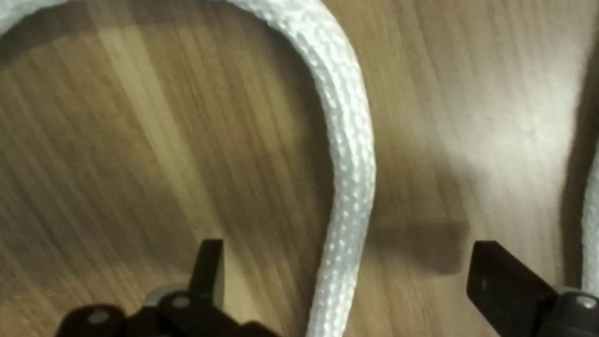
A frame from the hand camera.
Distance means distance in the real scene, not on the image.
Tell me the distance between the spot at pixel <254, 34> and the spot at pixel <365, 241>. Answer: ~8.1 cm
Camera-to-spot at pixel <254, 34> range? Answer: ~14.1 cm
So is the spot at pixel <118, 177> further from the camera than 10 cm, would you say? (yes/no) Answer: yes
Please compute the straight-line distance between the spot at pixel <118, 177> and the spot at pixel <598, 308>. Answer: ~14.2 cm
